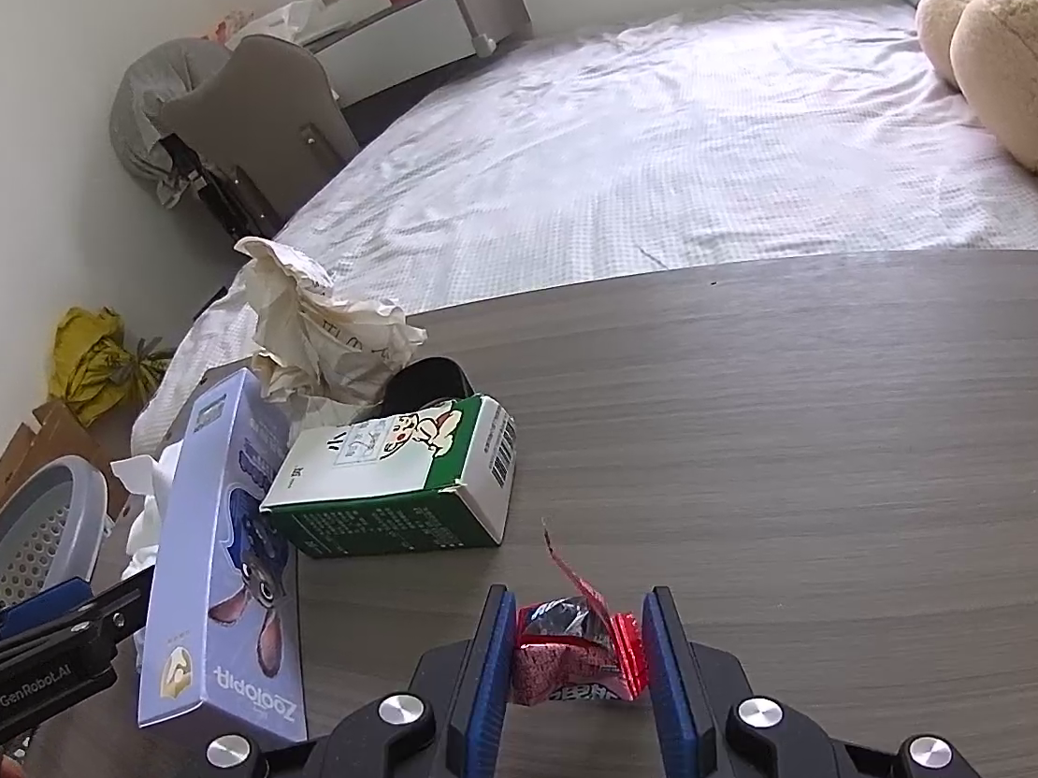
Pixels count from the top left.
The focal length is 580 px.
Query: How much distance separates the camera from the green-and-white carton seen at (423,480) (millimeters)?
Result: 153 millimeters
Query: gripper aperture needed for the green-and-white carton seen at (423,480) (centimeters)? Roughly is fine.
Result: 4 centimeters
